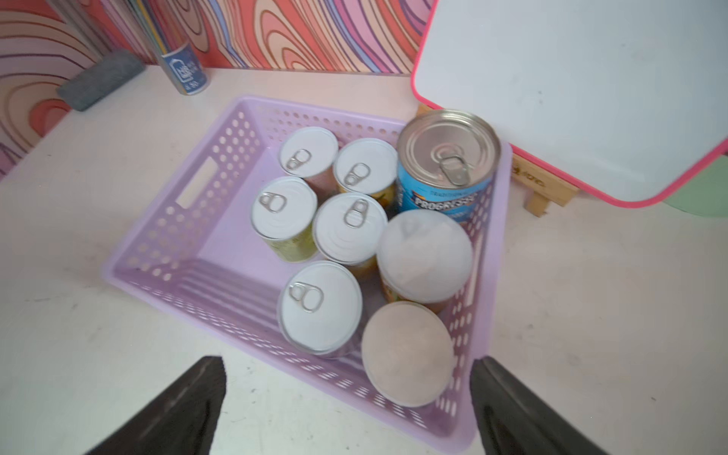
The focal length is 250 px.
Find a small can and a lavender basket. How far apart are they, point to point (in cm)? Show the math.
Small can: pixel (319, 299), depth ≈ 23.0 cm
Lavender basket: pixel (193, 261), depth ≈ 32.6 cm
Difference across the image ≈ 17.4 cm
Depth difference = 32.6 − 23.0 = 9.6 cm
Distance = √(difference across the image² + depth difference²) = √(17.4² + 9.6²) = 19.9 cm
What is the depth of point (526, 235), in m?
0.295
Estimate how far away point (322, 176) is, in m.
0.301
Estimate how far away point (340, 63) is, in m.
0.504
